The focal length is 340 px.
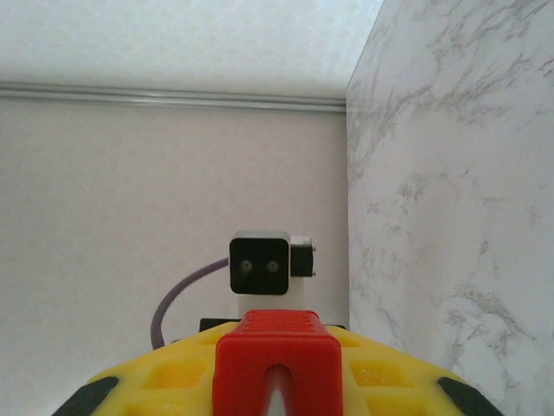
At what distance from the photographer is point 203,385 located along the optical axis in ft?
0.21

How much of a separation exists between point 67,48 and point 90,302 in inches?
21.41

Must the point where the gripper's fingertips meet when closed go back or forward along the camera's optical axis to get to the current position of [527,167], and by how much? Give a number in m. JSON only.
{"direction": "forward", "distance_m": 0.143}

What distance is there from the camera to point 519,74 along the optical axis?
0.25 metres

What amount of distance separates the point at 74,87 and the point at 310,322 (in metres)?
0.97

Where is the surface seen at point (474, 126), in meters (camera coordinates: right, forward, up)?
(0.175, 0.299, 0.075)

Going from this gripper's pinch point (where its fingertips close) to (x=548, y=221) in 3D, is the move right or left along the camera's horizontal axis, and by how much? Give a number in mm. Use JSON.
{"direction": "right", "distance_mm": 174}

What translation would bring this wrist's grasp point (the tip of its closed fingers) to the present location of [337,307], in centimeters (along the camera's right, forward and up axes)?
(13.9, 69.1, -18.6)

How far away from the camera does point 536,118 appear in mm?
230

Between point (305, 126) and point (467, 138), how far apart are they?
1.950ft

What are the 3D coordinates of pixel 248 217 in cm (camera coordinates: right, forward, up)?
(-6.7, 82.1, -1.7)

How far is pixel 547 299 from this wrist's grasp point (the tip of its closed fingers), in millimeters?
213

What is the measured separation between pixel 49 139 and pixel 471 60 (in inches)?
35.75

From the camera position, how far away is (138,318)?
0.76 m

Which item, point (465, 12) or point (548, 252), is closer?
point (548, 252)

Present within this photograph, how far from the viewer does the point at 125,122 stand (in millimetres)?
853

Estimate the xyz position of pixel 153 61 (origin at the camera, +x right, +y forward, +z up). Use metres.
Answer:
(-0.267, 0.733, 0.324)

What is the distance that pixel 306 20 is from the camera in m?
0.61

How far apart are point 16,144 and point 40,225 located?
21.9 cm

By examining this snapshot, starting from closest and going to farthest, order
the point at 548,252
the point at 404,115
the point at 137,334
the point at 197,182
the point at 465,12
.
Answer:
the point at 548,252 → the point at 465,12 → the point at 404,115 → the point at 137,334 → the point at 197,182

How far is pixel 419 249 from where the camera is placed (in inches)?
15.71

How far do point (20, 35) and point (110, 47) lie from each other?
16.6 centimetres

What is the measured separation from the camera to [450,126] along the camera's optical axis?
339 mm

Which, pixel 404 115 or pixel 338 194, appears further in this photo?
pixel 338 194

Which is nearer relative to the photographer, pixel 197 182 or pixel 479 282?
pixel 479 282

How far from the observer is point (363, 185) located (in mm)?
647

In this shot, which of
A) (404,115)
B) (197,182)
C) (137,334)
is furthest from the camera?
(197,182)
